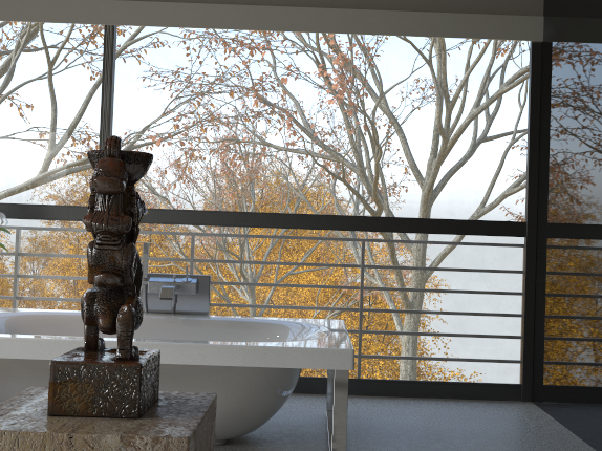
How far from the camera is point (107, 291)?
1.30 metres

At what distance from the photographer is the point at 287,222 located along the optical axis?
563cm

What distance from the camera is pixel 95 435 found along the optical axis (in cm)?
114

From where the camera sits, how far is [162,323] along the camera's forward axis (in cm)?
486

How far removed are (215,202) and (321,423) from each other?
106ft

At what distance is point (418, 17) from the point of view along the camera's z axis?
5.59 meters

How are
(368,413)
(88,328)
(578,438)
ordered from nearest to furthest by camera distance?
1. (88,328)
2. (578,438)
3. (368,413)

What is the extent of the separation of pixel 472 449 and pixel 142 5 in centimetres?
323

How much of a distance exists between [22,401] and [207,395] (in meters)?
0.27

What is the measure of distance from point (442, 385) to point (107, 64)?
2.80 m

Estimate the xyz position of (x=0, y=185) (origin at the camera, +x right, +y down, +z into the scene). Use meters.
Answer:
(-2.42, -0.33, 7.55)

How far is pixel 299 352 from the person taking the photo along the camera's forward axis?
12.2 feet

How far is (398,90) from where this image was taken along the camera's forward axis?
25.0 ft

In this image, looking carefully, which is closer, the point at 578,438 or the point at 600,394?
the point at 600,394

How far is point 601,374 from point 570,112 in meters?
1.45

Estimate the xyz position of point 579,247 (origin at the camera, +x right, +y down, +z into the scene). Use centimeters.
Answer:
(141, 11, 469)

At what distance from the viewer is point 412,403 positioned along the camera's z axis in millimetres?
5419

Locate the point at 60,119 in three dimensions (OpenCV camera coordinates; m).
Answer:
(-1.95, -0.86, 7.56)

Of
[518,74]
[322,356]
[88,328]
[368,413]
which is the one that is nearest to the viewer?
[88,328]

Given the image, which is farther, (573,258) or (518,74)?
(518,74)

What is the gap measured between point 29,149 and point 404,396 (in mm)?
3801

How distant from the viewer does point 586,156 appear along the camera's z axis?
460cm
